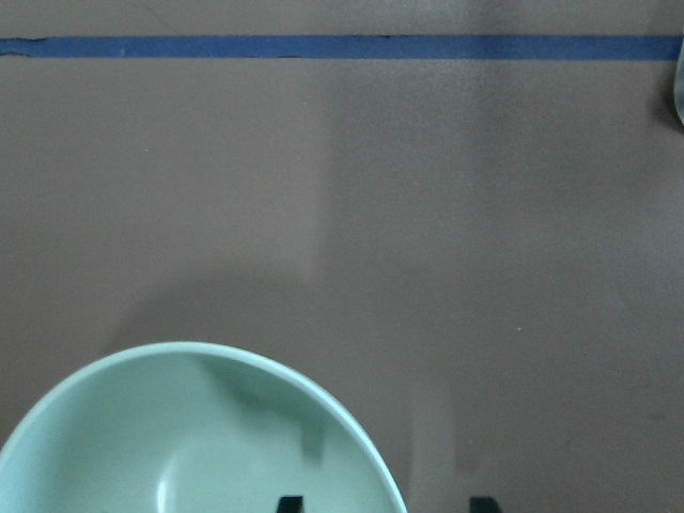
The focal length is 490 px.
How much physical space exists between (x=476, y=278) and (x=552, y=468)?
7.5cm

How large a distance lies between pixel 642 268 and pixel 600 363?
39 mm

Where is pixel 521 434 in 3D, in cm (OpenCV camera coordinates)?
(6.6, 6.7, 18.5)

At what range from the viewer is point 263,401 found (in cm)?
18.8

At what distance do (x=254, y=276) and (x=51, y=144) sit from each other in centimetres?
11.1

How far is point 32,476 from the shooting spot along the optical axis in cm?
16.9

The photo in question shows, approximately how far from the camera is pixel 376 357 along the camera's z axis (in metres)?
0.194

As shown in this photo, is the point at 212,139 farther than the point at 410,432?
Yes

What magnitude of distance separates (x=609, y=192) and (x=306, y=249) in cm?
11.9

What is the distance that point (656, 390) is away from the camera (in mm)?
179

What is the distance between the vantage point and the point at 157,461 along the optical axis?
190 millimetres

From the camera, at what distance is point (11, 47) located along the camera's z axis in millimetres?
226

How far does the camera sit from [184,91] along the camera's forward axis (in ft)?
0.702

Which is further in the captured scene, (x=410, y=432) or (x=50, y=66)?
(x=50, y=66)

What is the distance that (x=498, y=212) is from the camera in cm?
19.2

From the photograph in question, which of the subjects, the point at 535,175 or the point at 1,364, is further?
the point at 1,364

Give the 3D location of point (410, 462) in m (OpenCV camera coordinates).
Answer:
(0.026, 0.080, 0.190)

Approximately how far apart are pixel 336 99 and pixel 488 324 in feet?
0.358

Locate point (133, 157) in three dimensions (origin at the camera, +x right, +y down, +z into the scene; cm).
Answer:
(-9.1, -4.2, 21.5)

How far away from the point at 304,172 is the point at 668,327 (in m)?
0.150

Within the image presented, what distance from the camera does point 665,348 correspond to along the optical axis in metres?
0.180
